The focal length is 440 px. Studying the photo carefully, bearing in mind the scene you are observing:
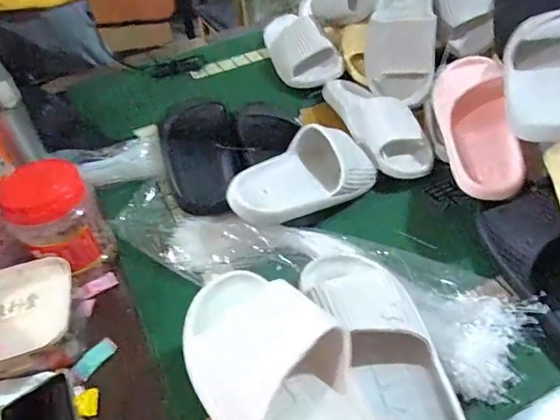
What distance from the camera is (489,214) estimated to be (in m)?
0.546

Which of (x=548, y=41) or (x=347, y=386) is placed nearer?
(x=347, y=386)

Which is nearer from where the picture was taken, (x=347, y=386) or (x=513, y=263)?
(x=347, y=386)

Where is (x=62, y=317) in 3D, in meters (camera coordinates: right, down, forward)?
(-0.223, 0.110, 0.448)

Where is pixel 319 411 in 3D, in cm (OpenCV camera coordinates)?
(3.0, 14.9, 32.6)

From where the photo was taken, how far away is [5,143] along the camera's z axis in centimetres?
50.6

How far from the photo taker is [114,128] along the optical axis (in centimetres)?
73.7

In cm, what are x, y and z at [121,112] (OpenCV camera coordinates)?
(-28.0, -17.3, 77.6)

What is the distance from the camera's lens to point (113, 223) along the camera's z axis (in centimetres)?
56.2

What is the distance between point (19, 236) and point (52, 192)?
0.186 ft

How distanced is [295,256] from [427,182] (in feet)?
0.747

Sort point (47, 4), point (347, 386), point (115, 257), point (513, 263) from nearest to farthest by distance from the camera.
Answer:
point (347, 386) < point (513, 263) < point (115, 257) < point (47, 4)

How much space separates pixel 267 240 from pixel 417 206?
22.1 cm

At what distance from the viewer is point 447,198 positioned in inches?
23.72

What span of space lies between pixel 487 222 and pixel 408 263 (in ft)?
0.377

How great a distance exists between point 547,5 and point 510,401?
663 mm

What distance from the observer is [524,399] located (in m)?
0.424

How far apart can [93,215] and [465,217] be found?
0.463 metres

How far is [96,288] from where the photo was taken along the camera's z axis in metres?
0.532

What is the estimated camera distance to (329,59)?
0.784 metres

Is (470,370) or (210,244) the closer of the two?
(470,370)

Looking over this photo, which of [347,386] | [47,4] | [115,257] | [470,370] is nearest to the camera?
[347,386]

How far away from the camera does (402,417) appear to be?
0.391 metres
